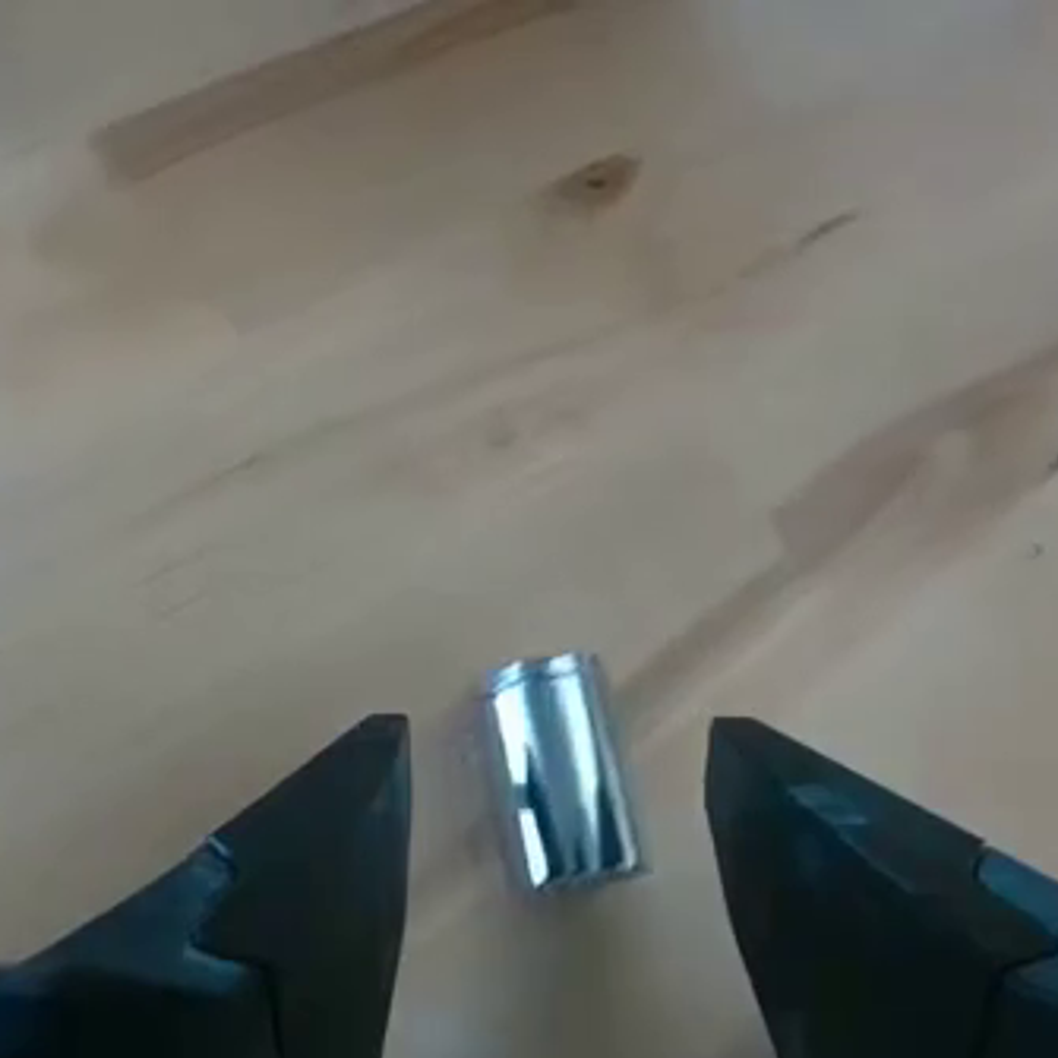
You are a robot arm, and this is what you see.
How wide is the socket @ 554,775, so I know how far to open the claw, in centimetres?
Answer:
1.5 cm
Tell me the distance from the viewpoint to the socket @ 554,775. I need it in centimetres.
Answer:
11.7 cm
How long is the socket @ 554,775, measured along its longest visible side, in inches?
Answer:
1.0 in
